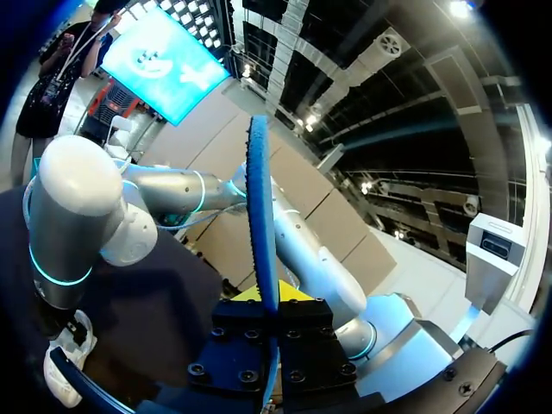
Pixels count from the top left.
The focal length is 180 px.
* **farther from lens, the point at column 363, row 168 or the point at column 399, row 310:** the point at column 363, row 168
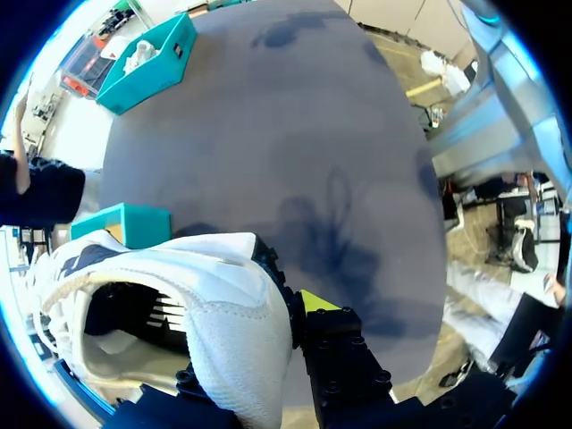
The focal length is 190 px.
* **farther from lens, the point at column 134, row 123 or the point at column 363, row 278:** the point at column 134, row 123
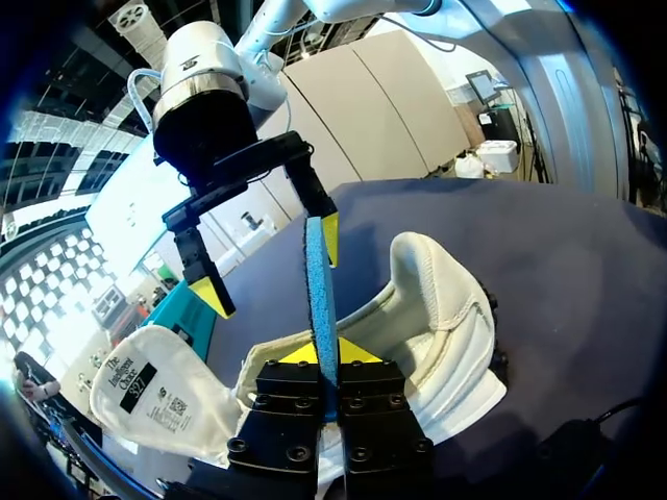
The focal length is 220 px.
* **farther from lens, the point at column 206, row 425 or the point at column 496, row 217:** the point at column 496, row 217
